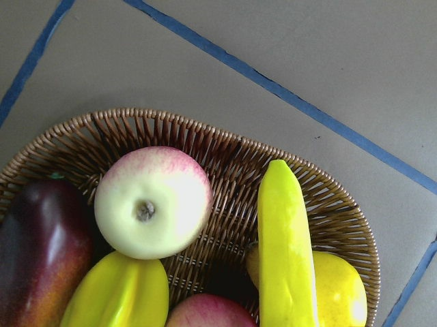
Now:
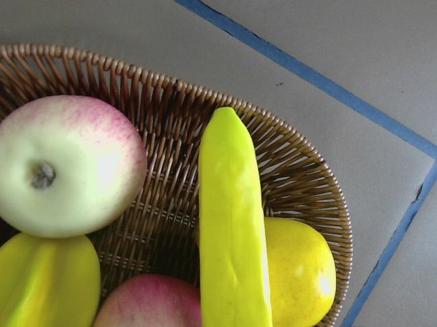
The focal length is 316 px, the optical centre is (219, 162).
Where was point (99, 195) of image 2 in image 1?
[184, 227]
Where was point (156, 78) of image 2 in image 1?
[226, 136]
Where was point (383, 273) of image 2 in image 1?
[406, 305]
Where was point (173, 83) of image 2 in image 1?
[238, 140]
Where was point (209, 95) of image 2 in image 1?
[266, 149]
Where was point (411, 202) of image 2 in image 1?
[431, 242]
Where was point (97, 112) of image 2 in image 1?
[184, 163]
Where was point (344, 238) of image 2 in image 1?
[373, 271]
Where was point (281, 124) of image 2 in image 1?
[322, 174]
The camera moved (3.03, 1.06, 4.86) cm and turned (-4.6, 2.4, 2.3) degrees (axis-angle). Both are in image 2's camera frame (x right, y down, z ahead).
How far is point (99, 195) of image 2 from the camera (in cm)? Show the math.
Match in image 1: (184, 227)
Lens distortion: small
With the camera's turn undone = (184, 227) rotated by (4.6, -2.4, -2.3) degrees = (173, 203)
Disparity in x = 173 − 99 = 74 px
Pixels from centre = 173 − 219 = -46 px
Depth = (focal length × move right − pixels from centre × move ahead) / disparity = (316 × 3.03 − (-46) × 4.86) / 74 = (957.48 − (-223.56)) / 74 = 1181.04 / 74 = 16.0 cm
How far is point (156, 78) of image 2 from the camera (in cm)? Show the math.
Match in image 1: (226, 136)
Lens distortion: small
With the camera's turn undone = (226, 136) rotated by (4.6, -2.4, -2.3) degrees = (211, 110)
Disparity in x = 211 − 156 = 55 px
Pixels from centre = 211 − 219 = -8 px
Depth = (focal length × move right − pixels from centre × move ahead) / disparity = (316 × 3.03 − (-8) × 4.86) / 55 = (957.48 − (-38.88)) / 55 = 996.36 / 55 = 18.1 cm
